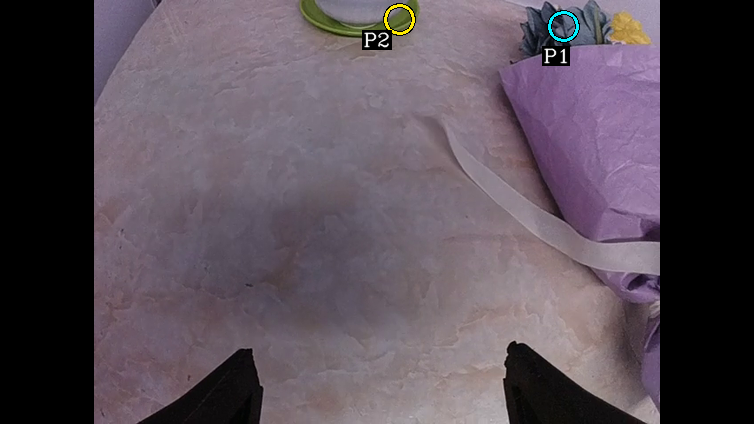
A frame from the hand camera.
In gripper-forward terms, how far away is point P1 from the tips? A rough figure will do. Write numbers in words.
twenty centimetres
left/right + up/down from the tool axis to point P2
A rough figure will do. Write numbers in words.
right three centimetres; up fifteen centimetres
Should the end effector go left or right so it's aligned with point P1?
right
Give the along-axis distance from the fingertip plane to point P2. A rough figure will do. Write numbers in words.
thirty-three centimetres
